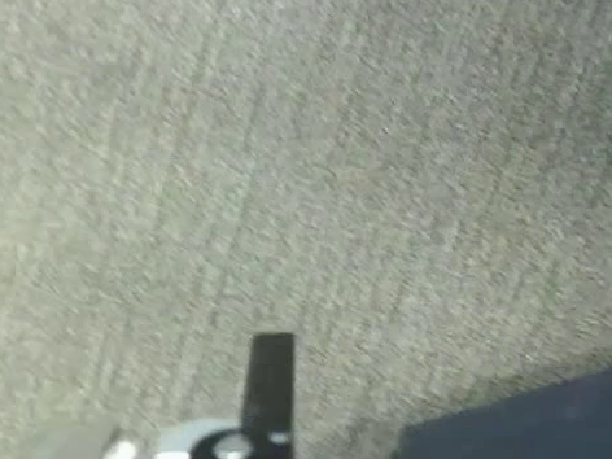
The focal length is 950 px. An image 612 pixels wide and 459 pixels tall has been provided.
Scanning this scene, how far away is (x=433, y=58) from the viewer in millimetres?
860

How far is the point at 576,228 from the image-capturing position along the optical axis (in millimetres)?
860

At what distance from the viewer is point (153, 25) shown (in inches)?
34.88

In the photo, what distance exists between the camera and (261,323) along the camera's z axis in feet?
2.956

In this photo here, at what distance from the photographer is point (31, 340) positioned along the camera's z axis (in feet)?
3.045

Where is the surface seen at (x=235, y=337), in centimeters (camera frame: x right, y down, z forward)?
(-6.7, 10.4, 90.5)

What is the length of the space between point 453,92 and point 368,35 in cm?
9.1

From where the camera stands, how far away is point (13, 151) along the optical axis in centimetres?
91.2

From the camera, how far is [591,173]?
0.853 m

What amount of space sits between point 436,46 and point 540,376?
318 millimetres

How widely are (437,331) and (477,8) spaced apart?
0.963 feet

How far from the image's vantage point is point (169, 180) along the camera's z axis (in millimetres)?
898

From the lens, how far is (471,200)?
0.868 metres

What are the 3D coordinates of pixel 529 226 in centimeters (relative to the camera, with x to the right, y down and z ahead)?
(20.4, -0.3, 86.4)

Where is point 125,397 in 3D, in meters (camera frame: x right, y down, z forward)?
(-0.176, 0.164, 0.923)

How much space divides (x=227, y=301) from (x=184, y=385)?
0.308 ft

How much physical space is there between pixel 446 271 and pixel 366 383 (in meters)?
0.131

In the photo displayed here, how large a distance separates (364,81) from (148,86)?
200 mm
